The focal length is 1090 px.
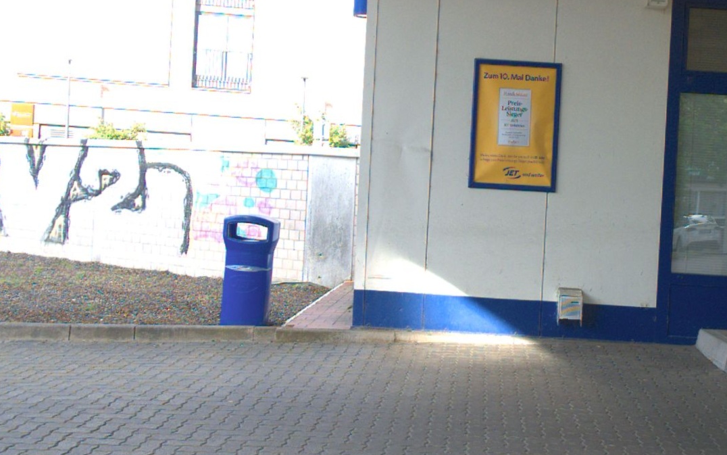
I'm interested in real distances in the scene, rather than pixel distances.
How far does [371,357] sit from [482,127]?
2.08 meters

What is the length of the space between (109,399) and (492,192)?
140 inches

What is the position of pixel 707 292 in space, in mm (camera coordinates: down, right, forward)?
(528, 2917, 9073)

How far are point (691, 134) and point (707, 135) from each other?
14 cm

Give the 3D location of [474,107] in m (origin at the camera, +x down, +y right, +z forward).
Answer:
(-0.97, 0.94, 9.17)

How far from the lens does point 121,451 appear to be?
611cm

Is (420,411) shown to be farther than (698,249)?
No

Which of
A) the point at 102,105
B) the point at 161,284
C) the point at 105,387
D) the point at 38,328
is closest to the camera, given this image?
the point at 105,387

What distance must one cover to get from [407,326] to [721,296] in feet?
8.82

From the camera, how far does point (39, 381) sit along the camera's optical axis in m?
7.96

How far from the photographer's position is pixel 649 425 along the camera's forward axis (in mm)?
6514

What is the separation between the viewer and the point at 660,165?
9.04 metres

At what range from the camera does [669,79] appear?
903 centimetres

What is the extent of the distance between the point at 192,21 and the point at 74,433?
34.5 meters

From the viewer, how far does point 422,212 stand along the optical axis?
30.3 feet

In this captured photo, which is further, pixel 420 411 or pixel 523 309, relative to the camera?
pixel 523 309

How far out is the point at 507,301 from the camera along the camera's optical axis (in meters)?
9.22

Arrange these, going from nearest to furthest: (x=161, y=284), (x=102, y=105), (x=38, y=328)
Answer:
(x=38, y=328)
(x=161, y=284)
(x=102, y=105)

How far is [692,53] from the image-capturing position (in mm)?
9027

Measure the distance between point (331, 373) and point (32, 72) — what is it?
33.7 meters

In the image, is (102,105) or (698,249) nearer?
(698,249)

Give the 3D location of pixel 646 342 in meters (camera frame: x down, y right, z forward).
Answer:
(0.93, 2.39, 9.10)

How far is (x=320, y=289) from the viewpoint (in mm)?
14132
